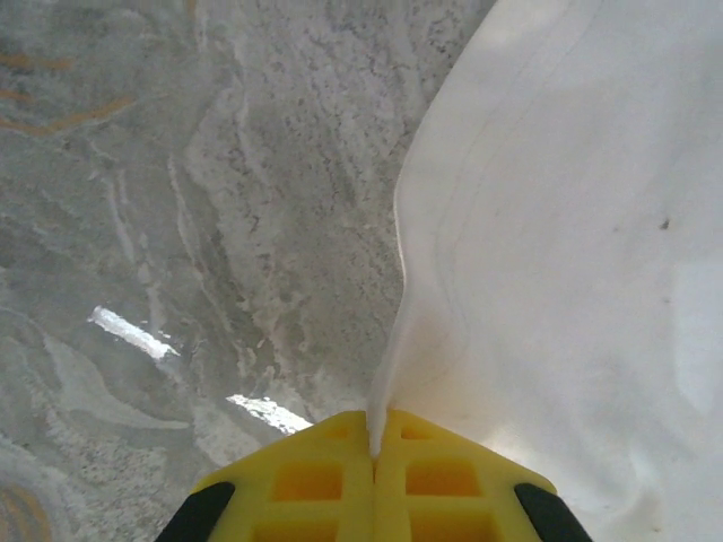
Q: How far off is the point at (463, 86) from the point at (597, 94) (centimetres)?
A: 3.3 centimetres.
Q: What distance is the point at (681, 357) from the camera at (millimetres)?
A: 126 millimetres.
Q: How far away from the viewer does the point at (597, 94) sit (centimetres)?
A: 10.6 centimetres.
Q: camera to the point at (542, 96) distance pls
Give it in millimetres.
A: 106 millimetres.
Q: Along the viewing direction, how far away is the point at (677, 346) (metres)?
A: 0.125 metres.
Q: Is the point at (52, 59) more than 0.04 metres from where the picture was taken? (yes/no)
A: Yes.
